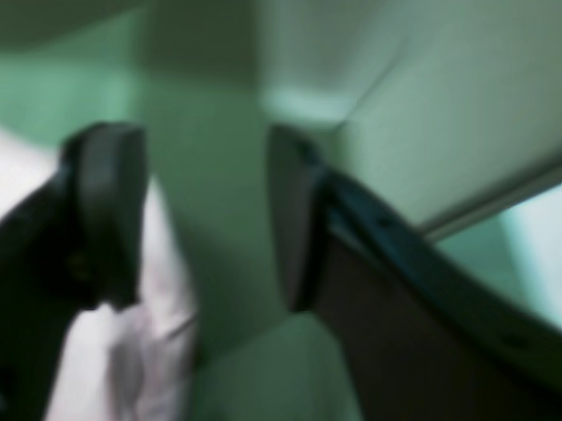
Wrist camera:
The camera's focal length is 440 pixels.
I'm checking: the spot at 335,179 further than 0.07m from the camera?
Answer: Yes.
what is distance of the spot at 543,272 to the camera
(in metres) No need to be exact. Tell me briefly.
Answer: The spot at 543,272 sits about 0.38m away.
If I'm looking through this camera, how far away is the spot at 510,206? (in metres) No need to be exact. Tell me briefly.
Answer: I'd estimate 0.22m.
